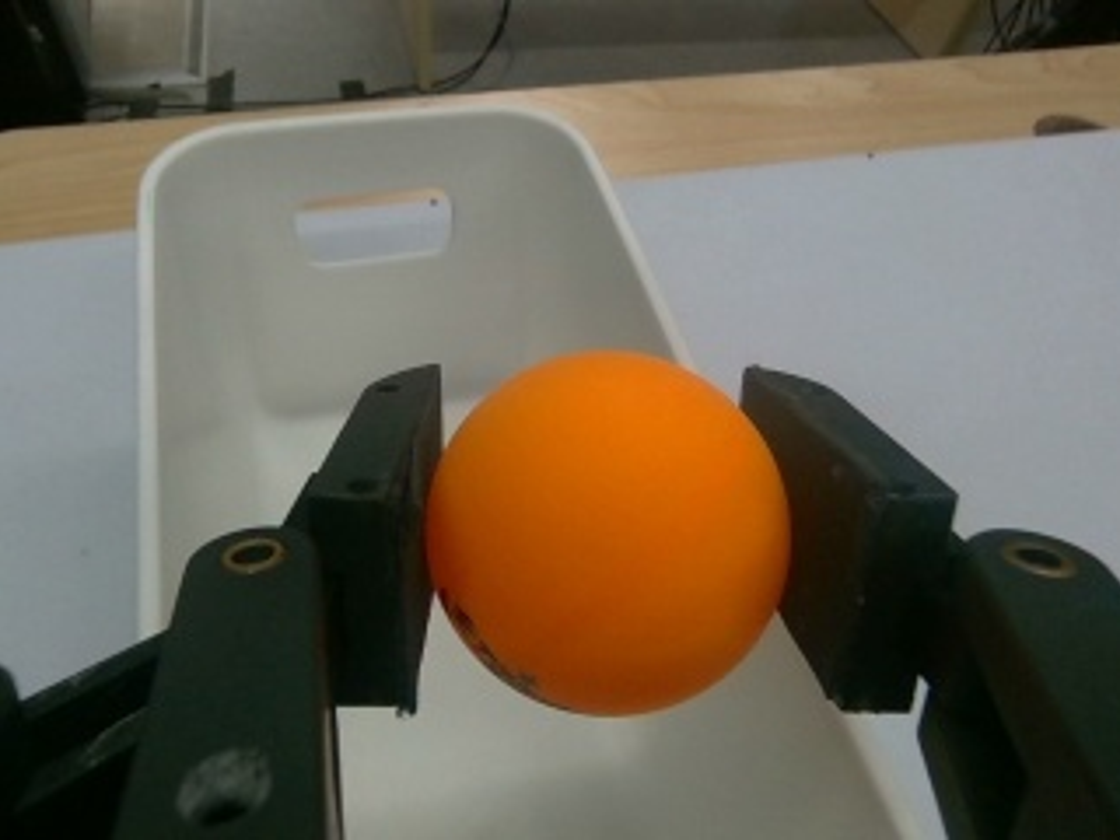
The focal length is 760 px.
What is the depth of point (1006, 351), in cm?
28.1
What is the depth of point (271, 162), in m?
0.180
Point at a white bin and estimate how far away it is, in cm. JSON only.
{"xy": [232, 330], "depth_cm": 20.7}
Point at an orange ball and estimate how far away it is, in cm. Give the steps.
Position in the image: (610, 530)
Opposite edges: (480, 405), (737, 662)
Span in the image = √((737 - 480)² + (662 - 405)²) = 363 px
Physical span ≈ 4.1 cm
Depth = focal length · physical span / span in the image = 760 · 4.1 / 363 = 8.6 cm
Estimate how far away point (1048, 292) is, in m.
0.302
